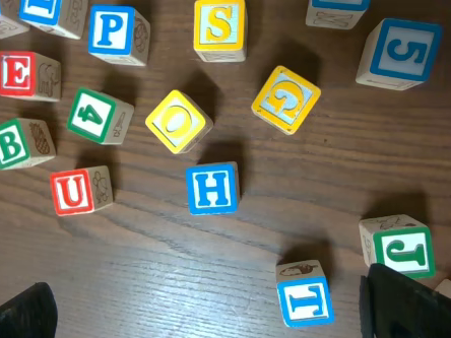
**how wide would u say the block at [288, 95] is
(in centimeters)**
3.0cm

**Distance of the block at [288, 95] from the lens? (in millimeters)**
191mm

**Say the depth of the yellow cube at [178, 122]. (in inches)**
8.1in

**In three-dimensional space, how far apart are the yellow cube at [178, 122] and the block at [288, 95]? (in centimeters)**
6.8cm

